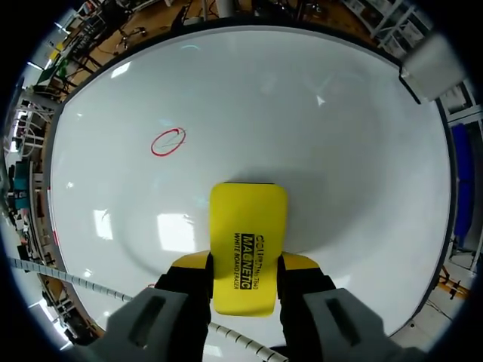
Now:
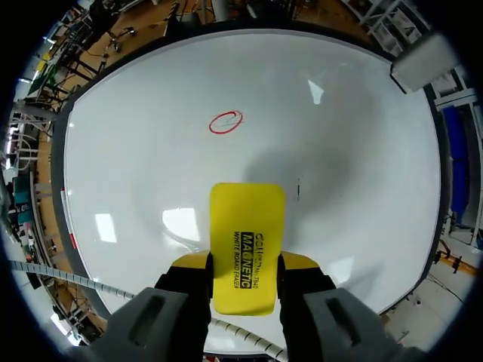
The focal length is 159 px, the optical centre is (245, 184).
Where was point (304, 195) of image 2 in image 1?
hidden
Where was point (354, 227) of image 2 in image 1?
hidden
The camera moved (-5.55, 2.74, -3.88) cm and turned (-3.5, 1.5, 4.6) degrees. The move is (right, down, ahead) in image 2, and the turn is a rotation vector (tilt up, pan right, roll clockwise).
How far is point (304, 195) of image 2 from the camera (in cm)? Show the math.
In image 1: hidden, so can't triangulate
Depth by eye ~ 16.6 cm
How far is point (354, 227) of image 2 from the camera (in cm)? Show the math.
In image 1: hidden, so can't triangulate
Depth by eye ~ 16.8 cm
